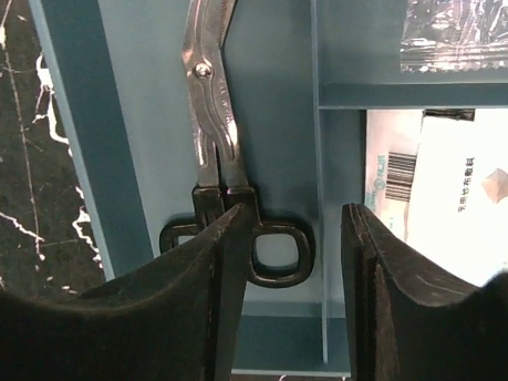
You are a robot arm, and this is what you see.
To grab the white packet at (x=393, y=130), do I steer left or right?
Right!
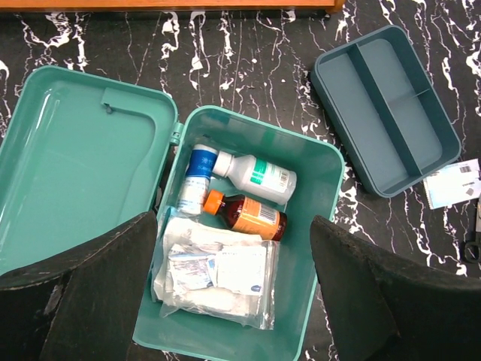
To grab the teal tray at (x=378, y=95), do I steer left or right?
Right!
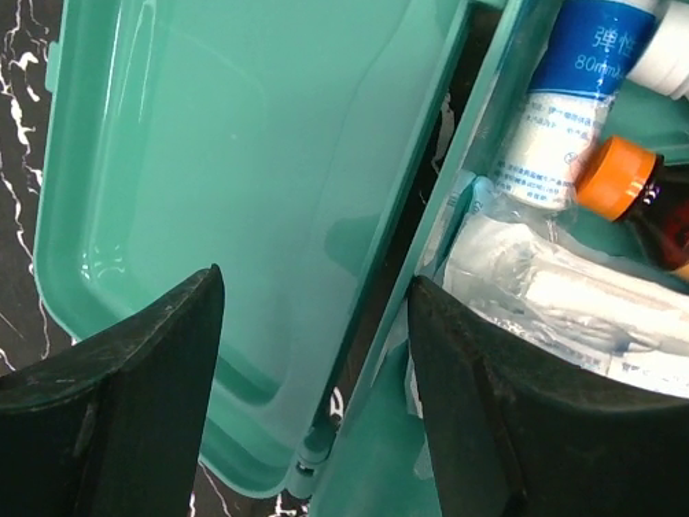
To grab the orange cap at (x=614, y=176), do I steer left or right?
Right!
